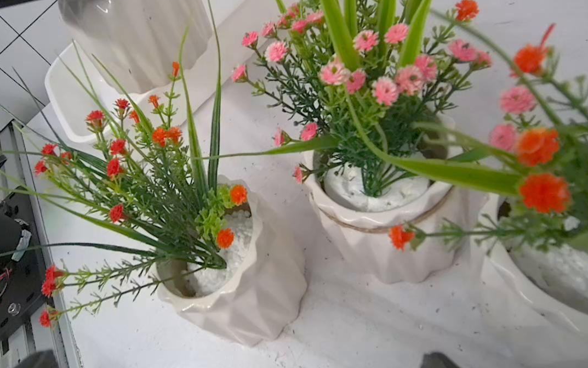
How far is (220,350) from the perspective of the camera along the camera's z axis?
272mm

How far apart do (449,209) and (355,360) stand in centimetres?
10.6

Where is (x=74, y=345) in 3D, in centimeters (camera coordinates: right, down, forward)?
(-20.1, 13.7, 31.5)

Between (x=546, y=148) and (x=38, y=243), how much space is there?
46.5 cm

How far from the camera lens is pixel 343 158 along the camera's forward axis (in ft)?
0.672

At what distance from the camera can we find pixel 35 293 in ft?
1.147

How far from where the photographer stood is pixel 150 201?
0.188 metres

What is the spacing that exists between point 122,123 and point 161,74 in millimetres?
65

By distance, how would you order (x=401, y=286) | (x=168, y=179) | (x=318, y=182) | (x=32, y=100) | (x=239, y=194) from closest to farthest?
(x=239, y=194) < (x=168, y=179) < (x=318, y=182) < (x=401, y=286) < (x=32, y=100)

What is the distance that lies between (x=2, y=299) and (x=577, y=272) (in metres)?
0.479

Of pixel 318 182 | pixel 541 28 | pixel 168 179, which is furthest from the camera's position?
pixel 541 28

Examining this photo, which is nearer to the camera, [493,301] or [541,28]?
[493,301]

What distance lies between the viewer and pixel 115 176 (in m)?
0.168

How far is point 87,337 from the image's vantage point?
31.5 centimetres

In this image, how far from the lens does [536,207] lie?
0.101 metres

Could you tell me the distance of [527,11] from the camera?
0.329 metres

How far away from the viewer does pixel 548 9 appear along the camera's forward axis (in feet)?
1.063

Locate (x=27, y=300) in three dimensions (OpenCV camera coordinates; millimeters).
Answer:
(-278, 114, 350)

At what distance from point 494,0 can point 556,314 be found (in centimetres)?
28.2

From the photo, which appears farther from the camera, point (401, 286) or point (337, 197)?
point (401, 286)

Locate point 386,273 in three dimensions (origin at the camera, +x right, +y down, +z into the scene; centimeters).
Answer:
(5.5, 5.1, 24.4)

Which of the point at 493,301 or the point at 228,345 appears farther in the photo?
the point at 228,345

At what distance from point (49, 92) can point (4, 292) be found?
8.93 inches
